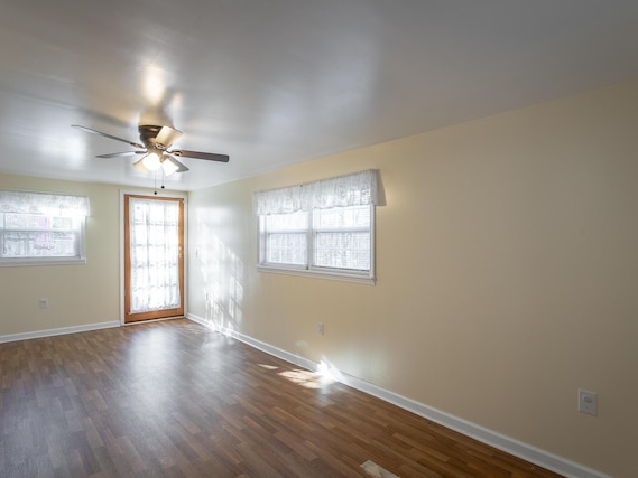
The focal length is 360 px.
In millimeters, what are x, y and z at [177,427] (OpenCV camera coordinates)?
(-1062, 1420, 2750)

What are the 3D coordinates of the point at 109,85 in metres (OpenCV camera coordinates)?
(-1.19, -0.88, 2.09)

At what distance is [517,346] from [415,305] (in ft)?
2.65

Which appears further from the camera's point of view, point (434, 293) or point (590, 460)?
point (434, 293)

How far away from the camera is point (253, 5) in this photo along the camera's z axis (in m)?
1.37

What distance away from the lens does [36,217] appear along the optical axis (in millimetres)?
5197

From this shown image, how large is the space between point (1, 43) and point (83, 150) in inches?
84.7

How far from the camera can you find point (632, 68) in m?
1.80

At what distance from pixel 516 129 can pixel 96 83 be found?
2.60m

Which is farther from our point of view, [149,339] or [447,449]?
[149,339]

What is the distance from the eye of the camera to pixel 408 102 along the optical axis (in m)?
2.28

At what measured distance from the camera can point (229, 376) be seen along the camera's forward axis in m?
3.77

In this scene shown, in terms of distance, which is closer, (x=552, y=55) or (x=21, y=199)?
(x=552, y=55)

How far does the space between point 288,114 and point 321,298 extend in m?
2.01

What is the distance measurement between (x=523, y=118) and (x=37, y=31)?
8.79ft

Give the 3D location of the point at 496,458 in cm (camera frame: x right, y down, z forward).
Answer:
(116, 144, 232)

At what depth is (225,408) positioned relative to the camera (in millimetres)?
3060

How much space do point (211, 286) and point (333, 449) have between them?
3930 millimetres

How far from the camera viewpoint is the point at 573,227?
2.14 metres

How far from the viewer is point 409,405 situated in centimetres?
299

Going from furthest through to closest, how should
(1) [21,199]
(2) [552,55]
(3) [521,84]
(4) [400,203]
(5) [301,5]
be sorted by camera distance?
(1) [21,199]
(4) [400,203]
(3) [521,84]
(2) [552,55]
(5) [301,5]

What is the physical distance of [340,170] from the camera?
365 cm

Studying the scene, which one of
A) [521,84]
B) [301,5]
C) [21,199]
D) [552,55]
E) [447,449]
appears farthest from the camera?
[21,199]
